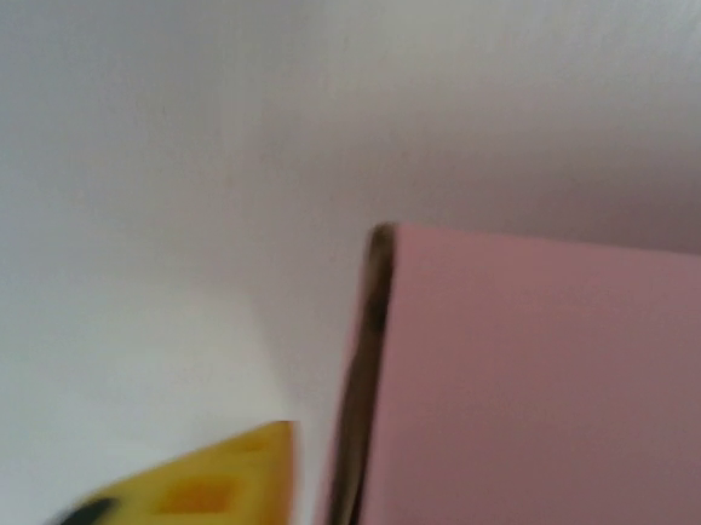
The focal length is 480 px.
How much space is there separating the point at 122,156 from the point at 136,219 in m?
0.02

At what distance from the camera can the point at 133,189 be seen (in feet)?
0.36

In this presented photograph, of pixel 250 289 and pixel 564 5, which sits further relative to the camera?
pixel 250 289

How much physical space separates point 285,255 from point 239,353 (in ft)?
0.16

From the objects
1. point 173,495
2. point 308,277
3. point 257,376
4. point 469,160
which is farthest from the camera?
point 257,376

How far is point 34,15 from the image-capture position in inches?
3.39

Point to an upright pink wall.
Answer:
(552, 401)

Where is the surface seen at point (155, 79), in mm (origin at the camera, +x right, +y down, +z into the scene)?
(-37, -35, 90)

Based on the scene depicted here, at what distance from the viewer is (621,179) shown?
0.275 feet

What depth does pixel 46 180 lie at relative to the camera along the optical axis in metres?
0.11

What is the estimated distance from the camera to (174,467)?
72 millimetres

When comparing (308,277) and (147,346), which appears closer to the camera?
(308,277)

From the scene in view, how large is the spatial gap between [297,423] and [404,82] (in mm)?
130

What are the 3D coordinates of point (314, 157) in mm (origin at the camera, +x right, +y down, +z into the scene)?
(-7, -21, 94)

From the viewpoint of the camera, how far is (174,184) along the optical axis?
0.349ft

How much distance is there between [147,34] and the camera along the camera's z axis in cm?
8.4

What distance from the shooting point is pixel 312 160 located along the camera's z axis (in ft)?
0.31

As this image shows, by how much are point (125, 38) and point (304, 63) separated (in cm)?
3.3
